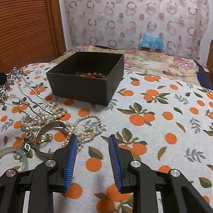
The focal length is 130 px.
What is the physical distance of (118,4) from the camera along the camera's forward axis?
156.7 cm

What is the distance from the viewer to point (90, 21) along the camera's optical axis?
6.072 feet

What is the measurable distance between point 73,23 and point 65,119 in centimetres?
230.7

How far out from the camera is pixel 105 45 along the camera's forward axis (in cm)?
206.9

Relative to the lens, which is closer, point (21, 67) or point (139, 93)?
point (139, 93)

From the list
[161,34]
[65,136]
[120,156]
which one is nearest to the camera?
[120,156]

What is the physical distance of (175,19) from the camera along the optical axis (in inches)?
56.48

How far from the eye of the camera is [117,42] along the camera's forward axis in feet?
6.523

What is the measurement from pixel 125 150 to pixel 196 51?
2.214 meters

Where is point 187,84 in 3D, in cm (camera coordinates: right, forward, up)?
(21.1, 29.2, 5.7)

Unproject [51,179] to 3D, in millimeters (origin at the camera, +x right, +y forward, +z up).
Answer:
(-31, 64, -44)

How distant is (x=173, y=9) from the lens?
135.4cm

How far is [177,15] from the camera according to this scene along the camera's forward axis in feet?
4.554

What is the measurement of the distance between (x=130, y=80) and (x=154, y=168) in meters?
0.214

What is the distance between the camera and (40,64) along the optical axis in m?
0.431

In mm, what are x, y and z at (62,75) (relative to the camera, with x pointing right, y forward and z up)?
(-80, 228, 56)

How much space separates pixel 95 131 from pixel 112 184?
8.6cm

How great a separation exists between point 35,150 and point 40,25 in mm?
1271

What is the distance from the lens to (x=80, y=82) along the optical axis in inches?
8.82

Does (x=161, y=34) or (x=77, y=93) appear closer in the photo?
(x=77, y=93)

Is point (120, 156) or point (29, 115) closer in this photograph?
point (120, 156)

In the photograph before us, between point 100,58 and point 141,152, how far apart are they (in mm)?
241

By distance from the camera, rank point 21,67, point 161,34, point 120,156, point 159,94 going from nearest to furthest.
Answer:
point 120,156, point 159,94, point 21,67, point 161,34
